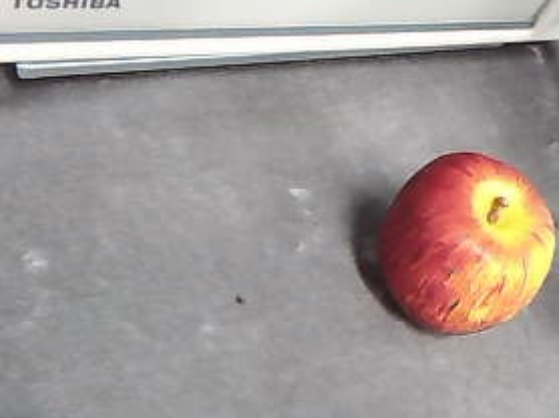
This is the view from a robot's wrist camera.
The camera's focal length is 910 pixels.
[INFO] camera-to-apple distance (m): 0.370
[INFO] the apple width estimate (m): 0.072
